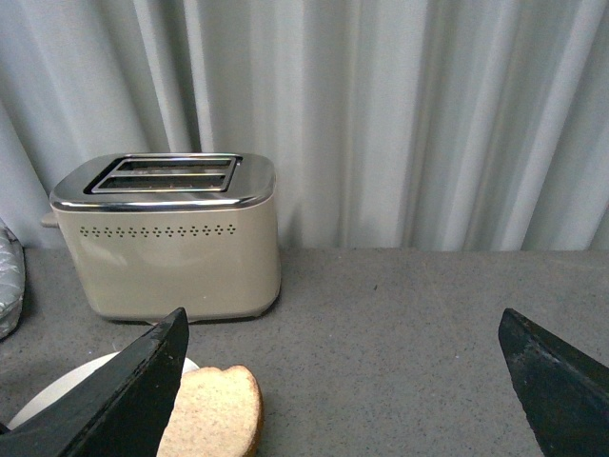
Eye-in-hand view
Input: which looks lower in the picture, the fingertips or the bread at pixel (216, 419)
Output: The bread at pixel (216, 419).
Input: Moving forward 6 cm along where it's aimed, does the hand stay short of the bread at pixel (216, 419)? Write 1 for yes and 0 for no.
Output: 1
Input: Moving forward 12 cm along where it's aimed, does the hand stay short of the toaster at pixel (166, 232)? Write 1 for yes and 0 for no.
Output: 1
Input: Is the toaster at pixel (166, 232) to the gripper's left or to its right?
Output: Left.
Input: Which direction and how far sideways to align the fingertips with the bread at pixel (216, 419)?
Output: Left by 0.082 m.
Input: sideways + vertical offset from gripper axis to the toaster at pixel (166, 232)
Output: Left by 0.161 m, down by 0.138 m.
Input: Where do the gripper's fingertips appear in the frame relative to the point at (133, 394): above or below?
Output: Above.
